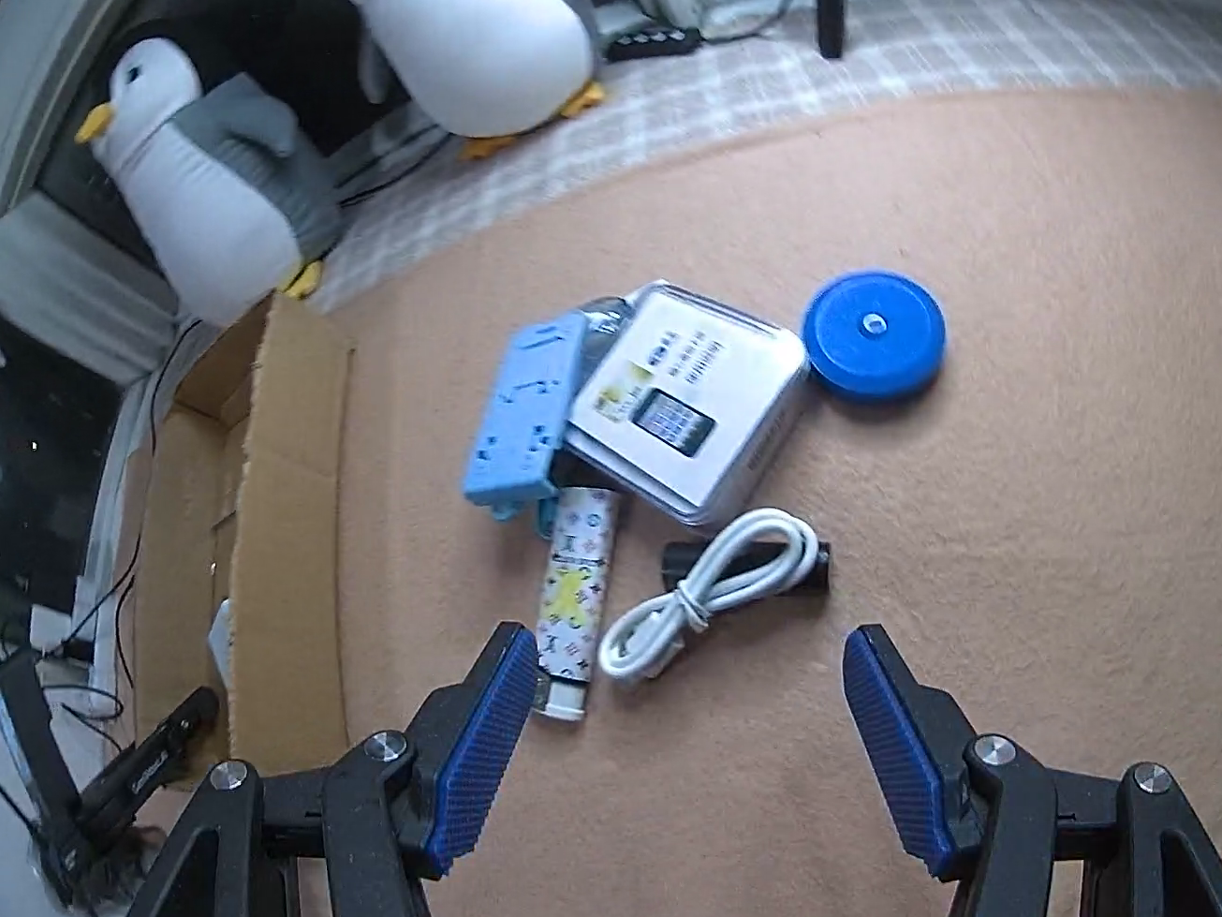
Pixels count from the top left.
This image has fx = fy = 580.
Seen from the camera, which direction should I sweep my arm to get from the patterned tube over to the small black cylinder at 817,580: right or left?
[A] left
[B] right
B
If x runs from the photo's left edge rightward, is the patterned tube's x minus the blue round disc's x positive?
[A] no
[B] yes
A
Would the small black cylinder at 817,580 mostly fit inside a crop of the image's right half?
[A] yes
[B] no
A
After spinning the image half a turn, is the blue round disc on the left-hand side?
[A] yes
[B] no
A
